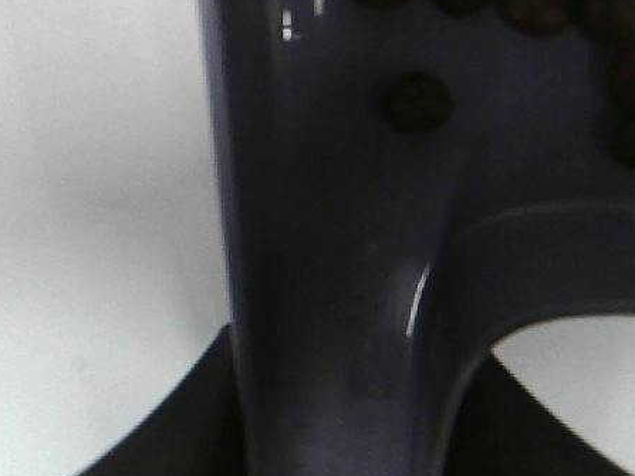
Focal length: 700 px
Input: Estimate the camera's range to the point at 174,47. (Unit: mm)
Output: 106 mm
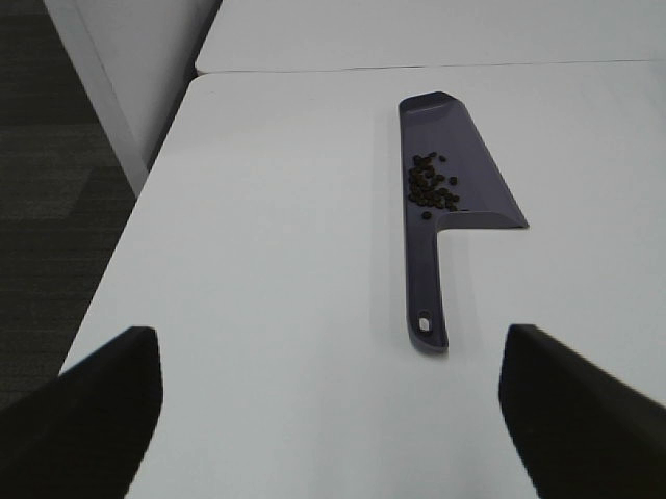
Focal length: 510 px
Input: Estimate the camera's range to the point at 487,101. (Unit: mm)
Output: 626 mm
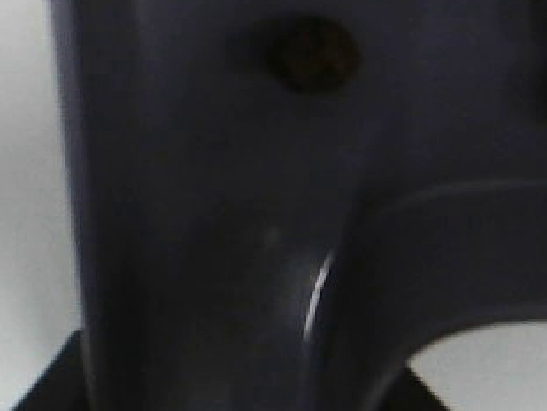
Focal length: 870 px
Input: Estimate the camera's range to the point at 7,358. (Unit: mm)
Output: 138 mm
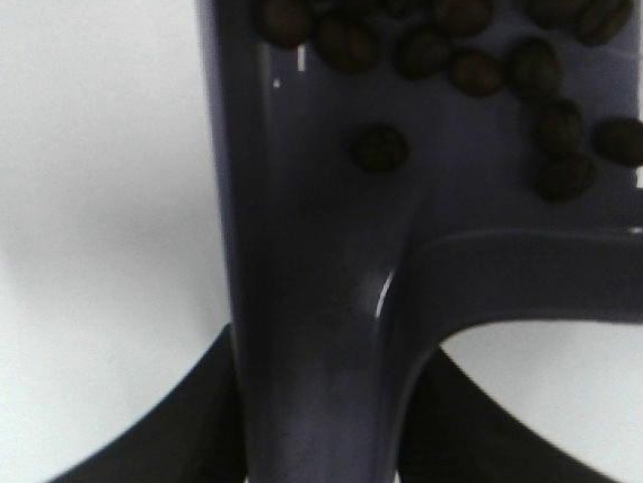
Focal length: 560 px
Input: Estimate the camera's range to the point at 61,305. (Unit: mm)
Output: 137 mm
